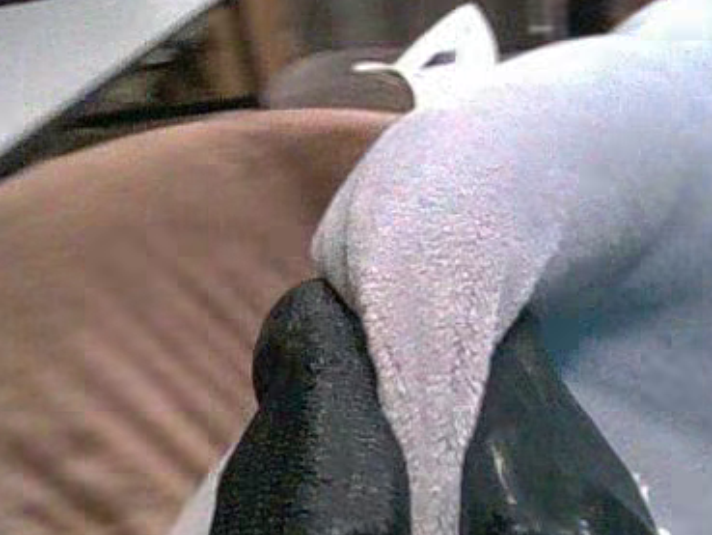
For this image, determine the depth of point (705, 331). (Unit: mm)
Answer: 112
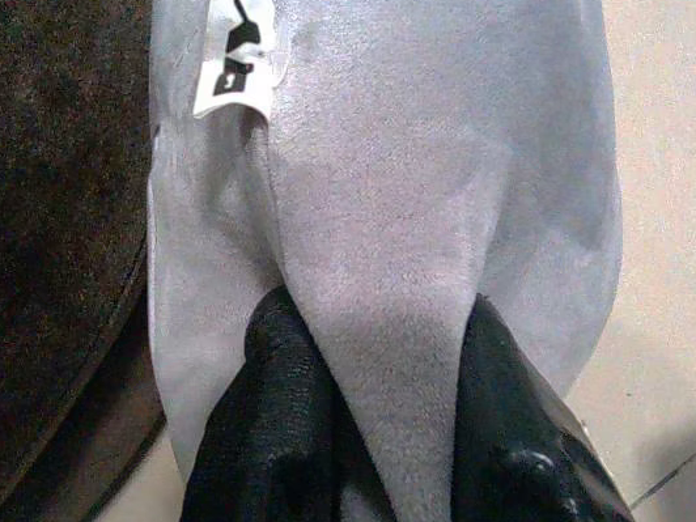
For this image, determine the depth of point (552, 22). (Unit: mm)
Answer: 101
